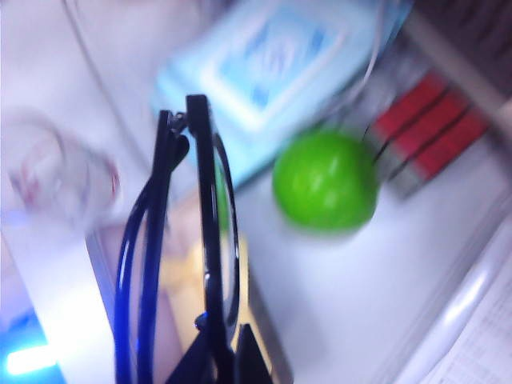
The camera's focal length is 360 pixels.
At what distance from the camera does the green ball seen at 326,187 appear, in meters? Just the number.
0.238
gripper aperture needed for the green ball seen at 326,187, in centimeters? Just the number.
7.2
